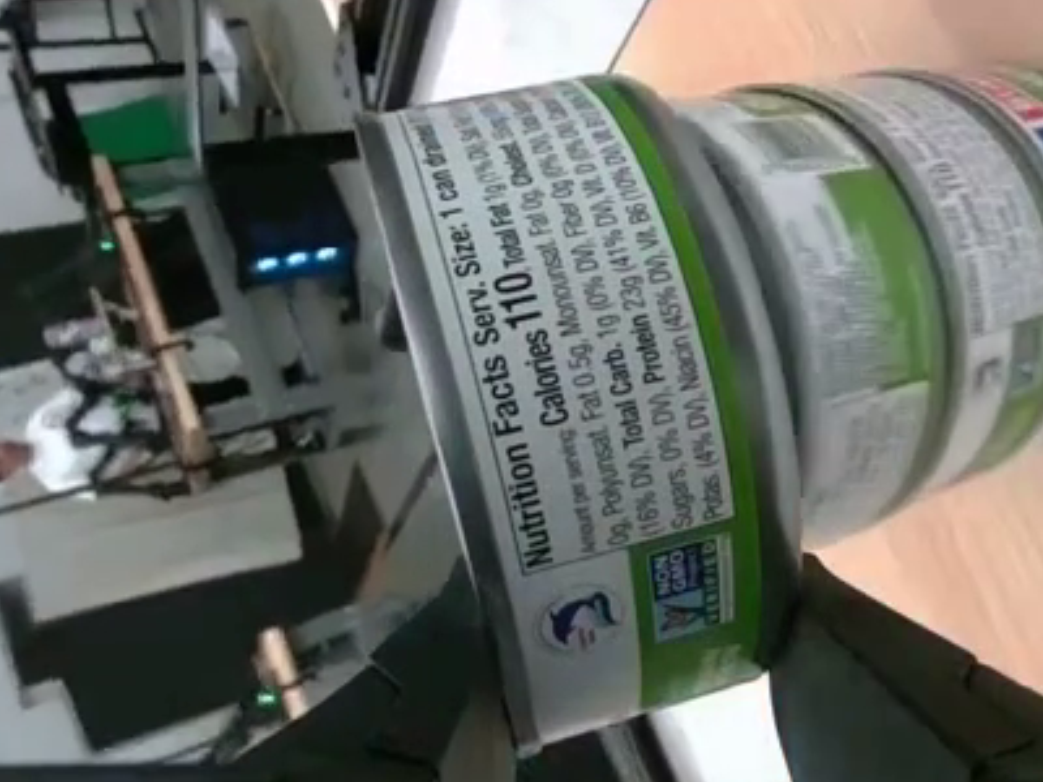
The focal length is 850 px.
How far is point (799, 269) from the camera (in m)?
0.11
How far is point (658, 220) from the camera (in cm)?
8.8
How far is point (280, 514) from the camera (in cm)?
448.4
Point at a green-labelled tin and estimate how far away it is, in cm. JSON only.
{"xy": [840, 251], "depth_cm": 11.0}
